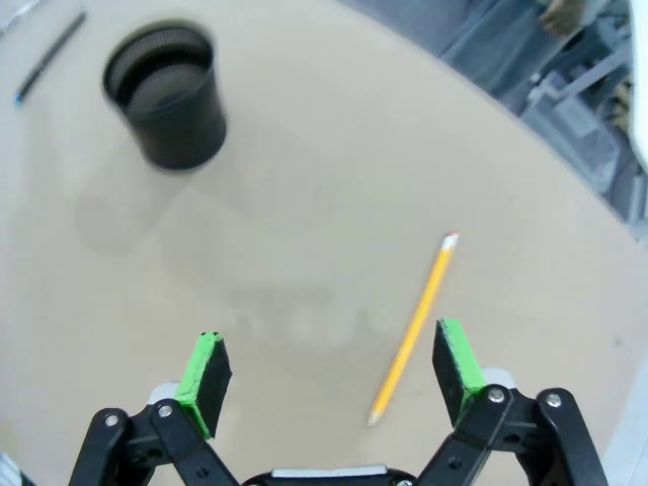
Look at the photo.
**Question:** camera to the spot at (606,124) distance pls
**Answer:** It's 1.618 meters away.

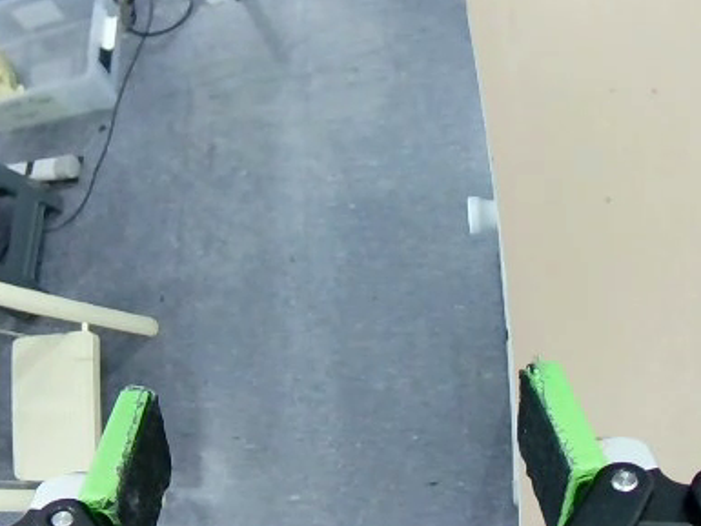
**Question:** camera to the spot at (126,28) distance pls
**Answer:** It's 1.669 meters away.

